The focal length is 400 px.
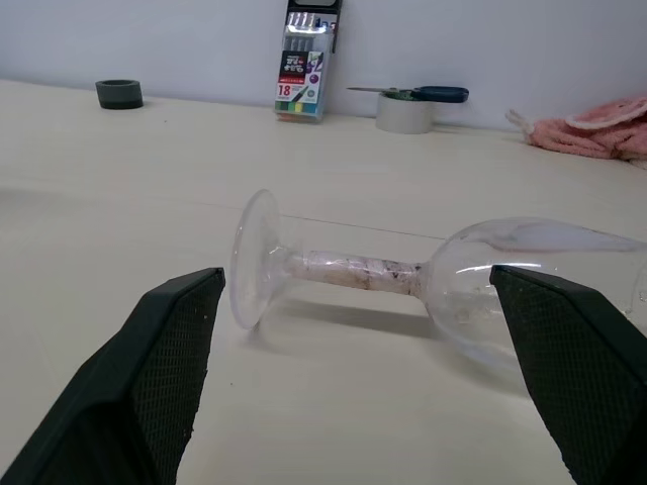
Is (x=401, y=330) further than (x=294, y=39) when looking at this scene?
No

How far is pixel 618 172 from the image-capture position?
1.568 feet

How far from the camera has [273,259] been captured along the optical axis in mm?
211

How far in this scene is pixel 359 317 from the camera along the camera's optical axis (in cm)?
20.6

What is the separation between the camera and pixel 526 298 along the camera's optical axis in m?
0.09

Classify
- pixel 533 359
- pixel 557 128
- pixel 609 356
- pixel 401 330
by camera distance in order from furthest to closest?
pixel 557 128 > pixel 401 330 > pixel 533 359 > pixel 609 356

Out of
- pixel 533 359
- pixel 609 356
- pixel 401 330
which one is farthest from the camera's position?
pixel 401 330

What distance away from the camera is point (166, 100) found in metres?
0.70

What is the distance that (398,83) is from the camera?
2.093ft

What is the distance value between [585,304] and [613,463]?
0.084 ft

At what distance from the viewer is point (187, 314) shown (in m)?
0.08

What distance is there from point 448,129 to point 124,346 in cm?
63.4

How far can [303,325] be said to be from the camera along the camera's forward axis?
20.0cm

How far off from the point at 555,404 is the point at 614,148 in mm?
583

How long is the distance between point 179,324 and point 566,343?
0.07 meters

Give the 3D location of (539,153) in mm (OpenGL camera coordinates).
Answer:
(300, 122, -539)

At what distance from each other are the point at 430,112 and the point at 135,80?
0.53 meters

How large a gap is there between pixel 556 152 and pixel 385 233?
393 mm

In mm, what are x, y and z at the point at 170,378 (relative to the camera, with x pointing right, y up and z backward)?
(-26, -23, -68)

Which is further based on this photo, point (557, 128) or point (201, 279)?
point (557, 128)

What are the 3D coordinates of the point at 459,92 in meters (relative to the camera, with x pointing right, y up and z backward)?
(0.203, 0.218, -0.575)

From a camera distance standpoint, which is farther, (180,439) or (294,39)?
(294,39)

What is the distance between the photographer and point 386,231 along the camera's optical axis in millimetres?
304
